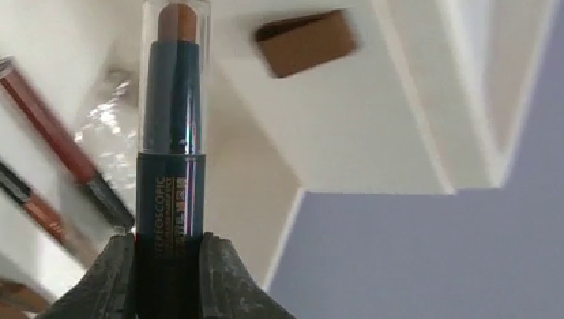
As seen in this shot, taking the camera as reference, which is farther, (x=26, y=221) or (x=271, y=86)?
(x=271, y=86)

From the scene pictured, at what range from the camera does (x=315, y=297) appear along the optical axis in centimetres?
65.2

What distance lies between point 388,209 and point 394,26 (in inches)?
16.45

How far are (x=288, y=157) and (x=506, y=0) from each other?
0.17 metres

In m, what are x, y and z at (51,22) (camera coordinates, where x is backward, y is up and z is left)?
(-0.256, 0.063, 0.105)

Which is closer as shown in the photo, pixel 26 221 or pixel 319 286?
pixel 26 221

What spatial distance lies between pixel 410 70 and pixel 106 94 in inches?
5.62

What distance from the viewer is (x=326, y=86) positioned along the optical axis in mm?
257

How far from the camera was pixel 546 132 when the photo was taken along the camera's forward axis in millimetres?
569

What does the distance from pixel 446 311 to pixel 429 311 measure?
0.01 metres

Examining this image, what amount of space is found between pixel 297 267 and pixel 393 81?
445mm

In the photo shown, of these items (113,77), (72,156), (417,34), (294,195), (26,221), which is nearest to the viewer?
(26,221)

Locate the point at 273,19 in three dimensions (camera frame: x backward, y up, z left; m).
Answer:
(-0.229, 0.054, 0.004)

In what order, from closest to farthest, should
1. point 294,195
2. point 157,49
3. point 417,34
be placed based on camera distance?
point 157,49 → point 417,34 → point 294,195

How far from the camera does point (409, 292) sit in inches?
24.10

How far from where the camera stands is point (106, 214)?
0.28m

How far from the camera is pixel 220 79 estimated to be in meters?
0.29

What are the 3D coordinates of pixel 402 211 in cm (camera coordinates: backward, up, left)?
(-61.8, -5.3, -11.8)

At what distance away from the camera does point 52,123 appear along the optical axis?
24.1 centimetres

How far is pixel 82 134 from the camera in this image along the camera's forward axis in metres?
0.27

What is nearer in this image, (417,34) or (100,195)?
(417,34)

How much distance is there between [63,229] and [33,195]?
0.077ft

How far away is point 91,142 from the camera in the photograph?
274 mm
